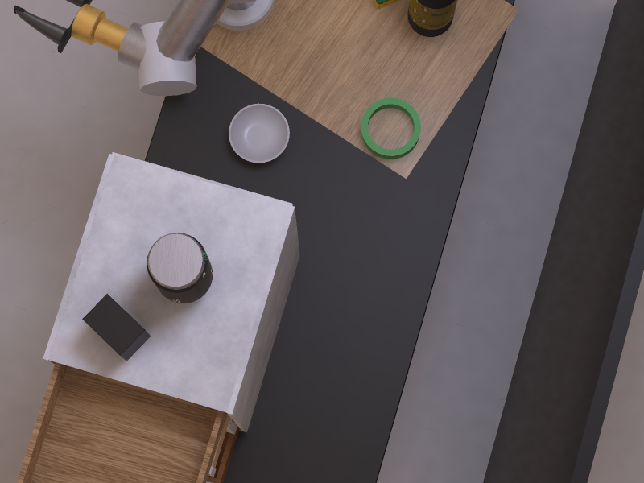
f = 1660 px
How far from the jar at [179, 267] is the box at [117, 327]? Tell me briefly. Answer: Somewhere around 0.12 m.
i need the depth for the jar at [179, 267]
Tell me briefly. Answer: I'd say 2.14 m.
need distance the spot at pixel [427, 13] to the bowl at [258, 133]
Tell me briefly. Answer: Approximately 0.34 m.
From the camera's point of view, which is nearer: the spot at pixel [630, 130] or the box at [117, 327]? Tell me briefly. Answer: Closer: the box at [117, 327]
Is the spot at pixel [85, 14] less than 5 m away from where the picture was taken? (Y/N) Answer: Y
Distance from camera to the bowl at [258, 133]: does it exceed 4.1 m? (Y/N) Answer: N
